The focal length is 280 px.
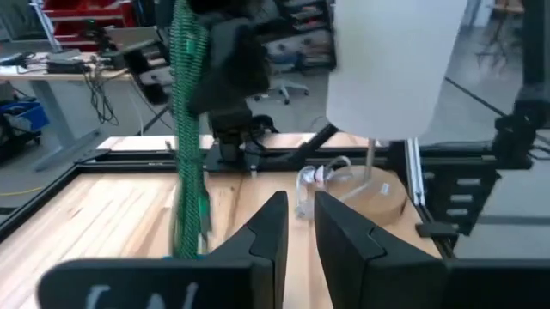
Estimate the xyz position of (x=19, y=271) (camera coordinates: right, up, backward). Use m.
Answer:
(-0.395, -0.175, -0.422)

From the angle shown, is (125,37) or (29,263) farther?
(125,37)

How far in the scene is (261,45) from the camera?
0.713ft

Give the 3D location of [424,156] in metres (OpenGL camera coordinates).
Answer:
(0.334, 0.001, -0.629)

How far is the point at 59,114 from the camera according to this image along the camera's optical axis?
2.361 m

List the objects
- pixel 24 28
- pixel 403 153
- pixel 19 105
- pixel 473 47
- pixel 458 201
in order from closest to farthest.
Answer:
1. pixel 403 153
2. pixel 458 201
3. pixel 19 105
4. pixel 24 28
5. pixel 473 47

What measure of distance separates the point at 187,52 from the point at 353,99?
0.844 feet

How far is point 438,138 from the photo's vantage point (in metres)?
2.326

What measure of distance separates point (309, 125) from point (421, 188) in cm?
221.1

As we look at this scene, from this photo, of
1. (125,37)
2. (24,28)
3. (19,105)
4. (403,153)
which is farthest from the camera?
(24,28)

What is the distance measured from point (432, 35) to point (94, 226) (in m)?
0.603

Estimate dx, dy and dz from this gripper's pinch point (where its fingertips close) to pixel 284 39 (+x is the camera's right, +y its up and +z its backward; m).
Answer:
(-0.005, 0.113, -0.112)

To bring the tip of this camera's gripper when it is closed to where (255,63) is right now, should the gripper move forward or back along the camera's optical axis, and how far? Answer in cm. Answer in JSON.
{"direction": "forward", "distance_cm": 10.8}

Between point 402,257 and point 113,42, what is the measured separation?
95.37 inches

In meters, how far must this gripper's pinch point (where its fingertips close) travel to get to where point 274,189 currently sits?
0.464

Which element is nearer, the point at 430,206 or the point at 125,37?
the point at 430,206

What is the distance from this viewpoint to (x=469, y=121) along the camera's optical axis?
2.596m

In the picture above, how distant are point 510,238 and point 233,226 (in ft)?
5.541

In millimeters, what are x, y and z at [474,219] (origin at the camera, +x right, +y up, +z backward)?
(463, -146, -645)

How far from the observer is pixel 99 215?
521 millimetres

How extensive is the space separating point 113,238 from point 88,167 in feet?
0.848

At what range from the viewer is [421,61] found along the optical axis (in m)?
0.337

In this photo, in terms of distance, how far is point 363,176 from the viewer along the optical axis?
52.0cm

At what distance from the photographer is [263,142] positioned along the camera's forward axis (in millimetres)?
728

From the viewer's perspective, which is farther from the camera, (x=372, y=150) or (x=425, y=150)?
(x=425, y=150)

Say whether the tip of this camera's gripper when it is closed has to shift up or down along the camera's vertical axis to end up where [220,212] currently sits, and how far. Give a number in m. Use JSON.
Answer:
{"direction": "down", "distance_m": 0.084}

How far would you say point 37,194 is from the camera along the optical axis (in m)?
0.558
